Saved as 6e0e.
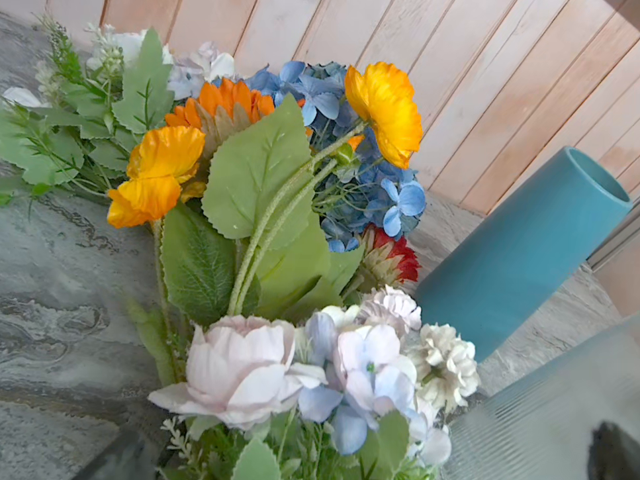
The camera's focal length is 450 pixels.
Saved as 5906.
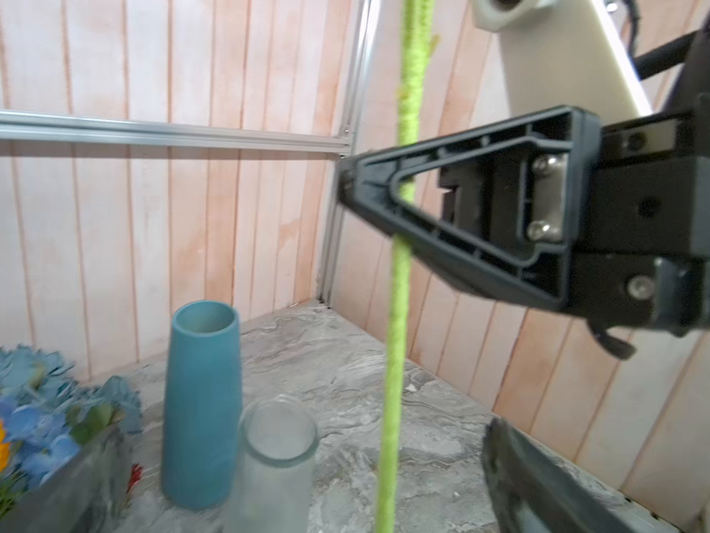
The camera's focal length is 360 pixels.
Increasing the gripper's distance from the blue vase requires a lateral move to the right.
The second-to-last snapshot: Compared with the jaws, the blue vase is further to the right in the image.
